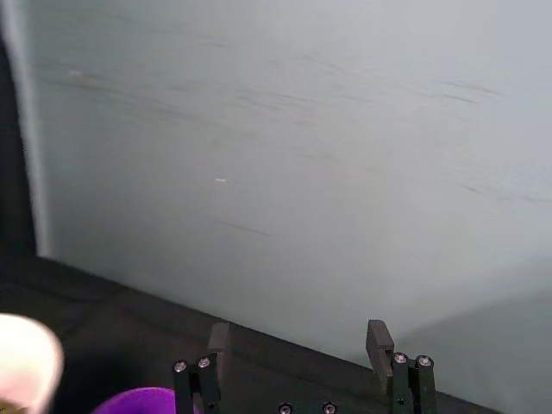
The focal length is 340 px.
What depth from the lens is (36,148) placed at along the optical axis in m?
0.756

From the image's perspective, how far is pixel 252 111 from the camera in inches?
23.85

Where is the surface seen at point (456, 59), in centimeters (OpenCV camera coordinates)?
(27.0, -22.0, 50.2)

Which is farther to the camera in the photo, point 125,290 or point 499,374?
point 499,374

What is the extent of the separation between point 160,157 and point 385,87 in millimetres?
443

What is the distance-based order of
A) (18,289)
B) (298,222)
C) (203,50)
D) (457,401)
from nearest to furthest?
(457,401), (18,289), (203,50), (298,222)

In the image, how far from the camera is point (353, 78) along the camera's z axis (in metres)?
0.545

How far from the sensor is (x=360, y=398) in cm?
33.0

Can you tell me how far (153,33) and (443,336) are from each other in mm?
813

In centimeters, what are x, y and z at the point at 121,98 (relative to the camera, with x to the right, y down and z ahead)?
(-30.2, -21.3, 66.0)

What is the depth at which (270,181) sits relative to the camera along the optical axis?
0.649 meters

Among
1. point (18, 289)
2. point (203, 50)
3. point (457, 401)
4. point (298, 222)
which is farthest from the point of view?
point (298, 222)

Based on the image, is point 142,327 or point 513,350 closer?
point 142,327

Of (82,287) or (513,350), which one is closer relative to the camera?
(82,287)

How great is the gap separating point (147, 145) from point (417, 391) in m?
0.669

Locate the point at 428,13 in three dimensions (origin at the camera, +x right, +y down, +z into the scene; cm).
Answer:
(22.2, -28.2, 48.9)

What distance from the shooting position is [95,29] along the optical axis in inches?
24.51

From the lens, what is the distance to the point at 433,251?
0.627 metres

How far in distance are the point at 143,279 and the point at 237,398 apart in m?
0.601

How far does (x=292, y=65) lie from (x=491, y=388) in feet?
2.548

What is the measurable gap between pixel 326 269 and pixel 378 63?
0.396 meters

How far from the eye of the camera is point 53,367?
0.219 metres

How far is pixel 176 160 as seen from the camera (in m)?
0.681
